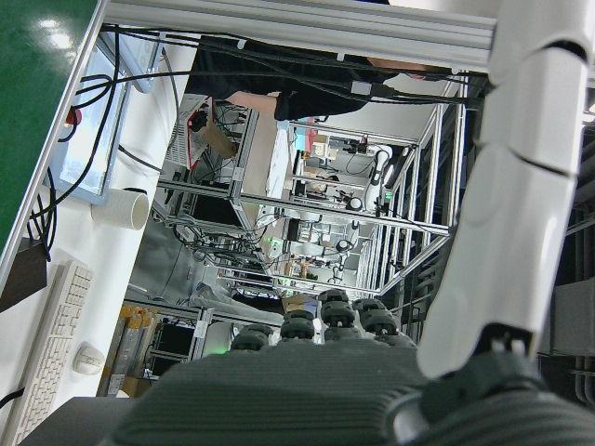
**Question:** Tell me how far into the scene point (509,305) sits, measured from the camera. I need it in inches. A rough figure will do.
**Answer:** 3 in

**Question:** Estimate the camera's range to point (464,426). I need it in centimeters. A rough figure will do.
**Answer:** 8 cm

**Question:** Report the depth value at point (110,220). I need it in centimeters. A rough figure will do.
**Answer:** 94 cm

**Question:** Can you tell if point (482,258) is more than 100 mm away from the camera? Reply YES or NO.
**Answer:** NO

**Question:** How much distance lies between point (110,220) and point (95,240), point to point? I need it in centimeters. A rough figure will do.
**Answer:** 7 cm

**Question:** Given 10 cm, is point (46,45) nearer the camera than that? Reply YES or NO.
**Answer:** NO

